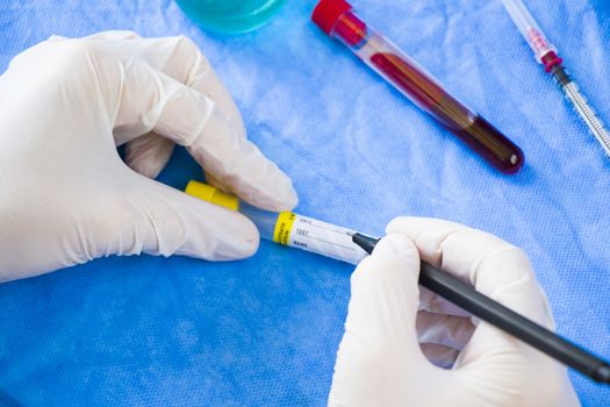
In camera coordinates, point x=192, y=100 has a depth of 12.5 inches.
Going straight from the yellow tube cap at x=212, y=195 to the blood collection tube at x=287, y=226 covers 1.1 inches.
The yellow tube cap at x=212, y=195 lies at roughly 13.2 inches from the camera.
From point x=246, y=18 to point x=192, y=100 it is 2.3 inches.
